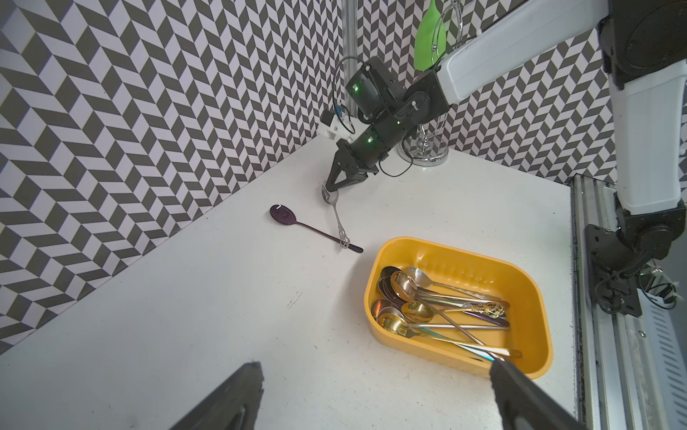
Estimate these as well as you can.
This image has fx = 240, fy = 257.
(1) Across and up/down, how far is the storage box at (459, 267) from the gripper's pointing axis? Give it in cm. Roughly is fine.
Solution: right by 17, down by 16
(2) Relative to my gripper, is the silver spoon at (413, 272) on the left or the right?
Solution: right
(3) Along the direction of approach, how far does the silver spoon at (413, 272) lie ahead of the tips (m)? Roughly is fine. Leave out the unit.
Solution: 0.27
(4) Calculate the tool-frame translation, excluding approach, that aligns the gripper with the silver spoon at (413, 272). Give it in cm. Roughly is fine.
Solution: right by 9, down by 16
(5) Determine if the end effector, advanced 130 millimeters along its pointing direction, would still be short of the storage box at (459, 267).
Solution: yes
